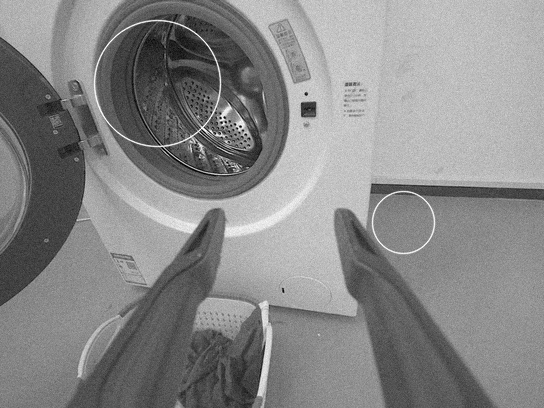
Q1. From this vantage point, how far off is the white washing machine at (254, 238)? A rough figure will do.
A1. 554 millimeters

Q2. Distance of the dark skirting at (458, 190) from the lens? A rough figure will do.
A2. 996 millimeters

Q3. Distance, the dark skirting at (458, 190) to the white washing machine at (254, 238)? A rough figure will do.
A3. 844 millimeters

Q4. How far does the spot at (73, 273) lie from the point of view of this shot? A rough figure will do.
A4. 875 millimeters

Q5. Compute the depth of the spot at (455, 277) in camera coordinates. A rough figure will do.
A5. 714 millimeters

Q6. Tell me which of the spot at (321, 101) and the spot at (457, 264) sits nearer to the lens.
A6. the spot at (321, 101)

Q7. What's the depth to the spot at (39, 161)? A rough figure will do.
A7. 447 millimeters

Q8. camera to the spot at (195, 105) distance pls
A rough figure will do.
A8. 818 millimeters

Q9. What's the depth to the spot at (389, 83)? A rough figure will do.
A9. 860 millimeters

